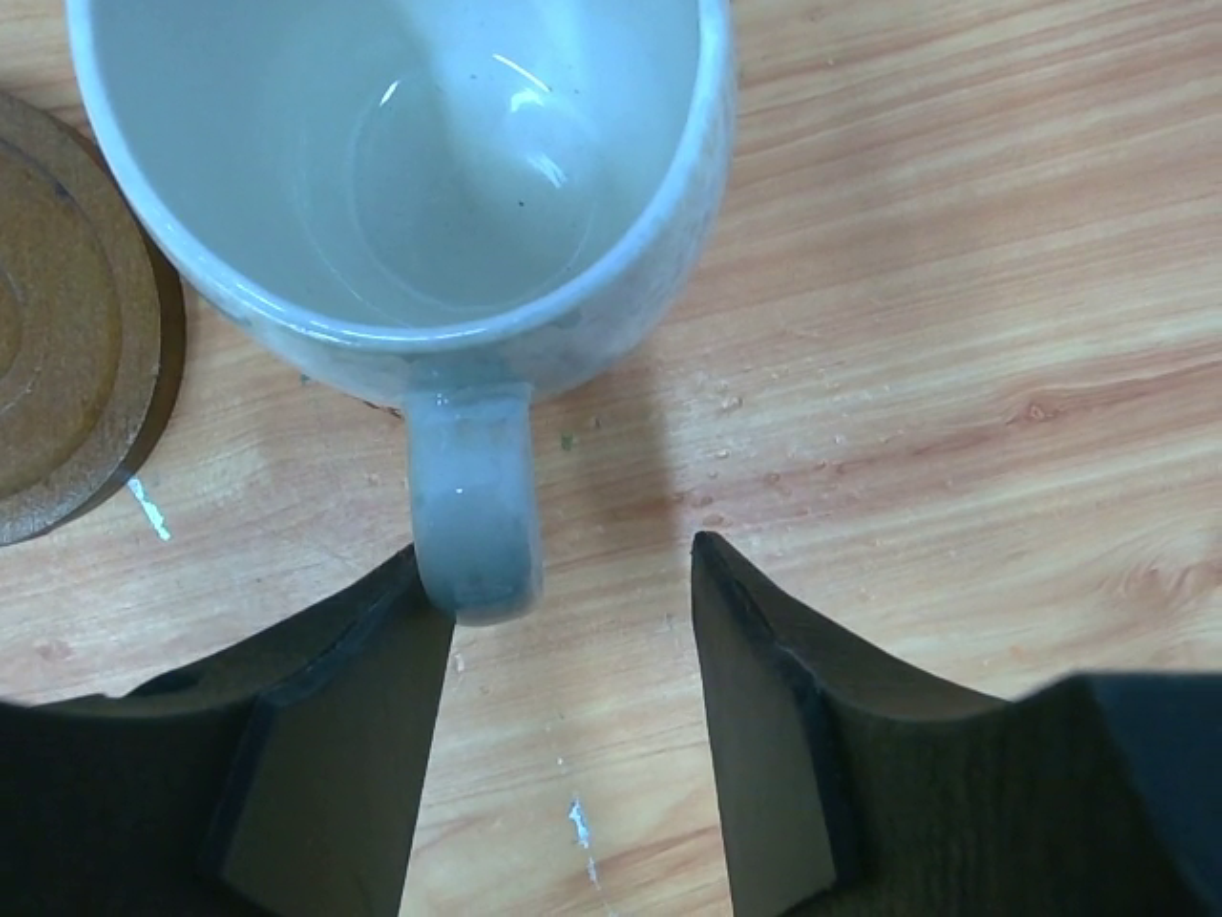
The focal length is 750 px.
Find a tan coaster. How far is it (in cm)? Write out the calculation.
Location: (90, 297)
Edges: (92, 148), (92, 507)
Size in pixels = 507 - 148 = 359 px
Real size ≈ 8.3 cm
Distance = focal length · real size / size in pixels = 750 · 8.3 / 359 = 17.3 cm
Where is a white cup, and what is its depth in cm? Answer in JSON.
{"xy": [451, 201], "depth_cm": 17.5}
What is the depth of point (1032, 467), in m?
0.194
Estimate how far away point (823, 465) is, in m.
0.192
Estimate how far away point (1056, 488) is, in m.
0.195
